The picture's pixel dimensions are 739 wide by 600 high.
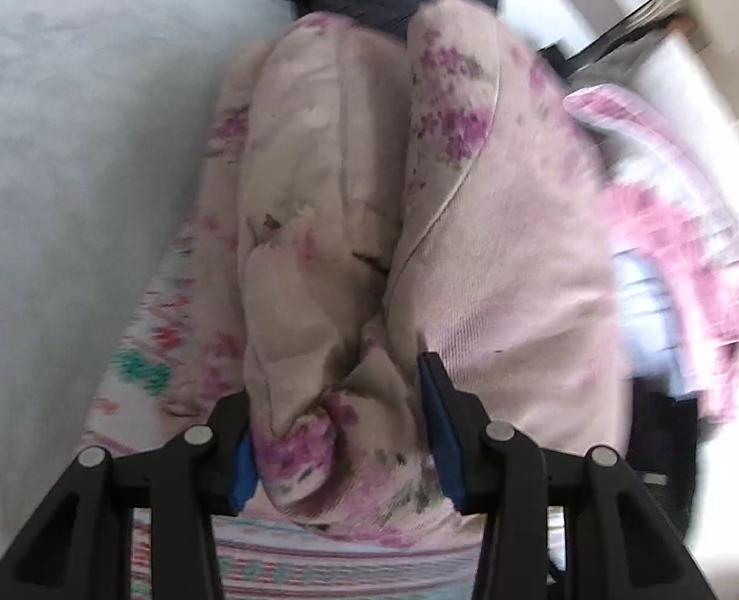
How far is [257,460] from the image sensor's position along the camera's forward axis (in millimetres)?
92

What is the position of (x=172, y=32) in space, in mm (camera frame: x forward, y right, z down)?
(226, -172, -235)

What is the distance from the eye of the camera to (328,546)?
17.7 centimetres

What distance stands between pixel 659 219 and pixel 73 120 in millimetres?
684

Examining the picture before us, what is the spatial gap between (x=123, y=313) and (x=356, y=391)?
5.32 inches

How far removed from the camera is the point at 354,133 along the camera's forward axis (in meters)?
0.141

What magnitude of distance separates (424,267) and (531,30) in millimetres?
2175

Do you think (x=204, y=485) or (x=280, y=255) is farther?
(x=280, y=255)

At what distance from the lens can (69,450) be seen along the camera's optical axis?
0.120 m

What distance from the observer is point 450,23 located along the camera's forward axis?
13.1 centimetres

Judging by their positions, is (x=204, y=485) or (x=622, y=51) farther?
(x=622, y=51)

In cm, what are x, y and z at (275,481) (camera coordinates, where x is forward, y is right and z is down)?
(9.0, -2.5, 5.0)

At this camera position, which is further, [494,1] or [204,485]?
[494,1]

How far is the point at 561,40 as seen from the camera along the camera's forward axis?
59.53 inches

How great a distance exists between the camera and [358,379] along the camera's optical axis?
111 mm

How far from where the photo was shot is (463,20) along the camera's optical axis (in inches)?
5.21

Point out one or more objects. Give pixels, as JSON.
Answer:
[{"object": "pink bedding", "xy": [678, 230]}]

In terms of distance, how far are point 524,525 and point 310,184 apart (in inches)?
5.01
